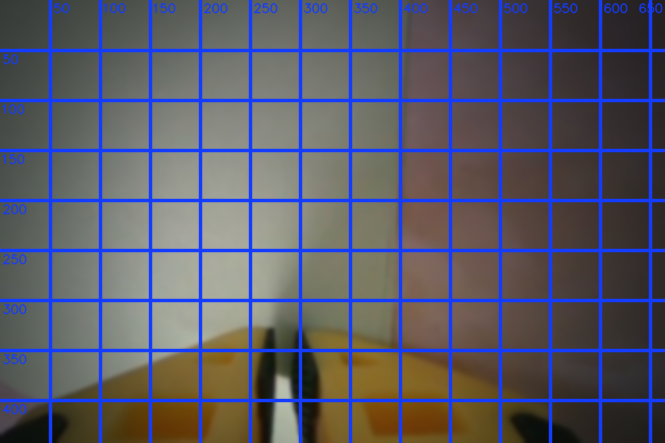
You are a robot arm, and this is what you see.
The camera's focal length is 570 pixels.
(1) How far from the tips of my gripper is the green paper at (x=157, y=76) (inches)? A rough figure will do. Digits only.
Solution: 2
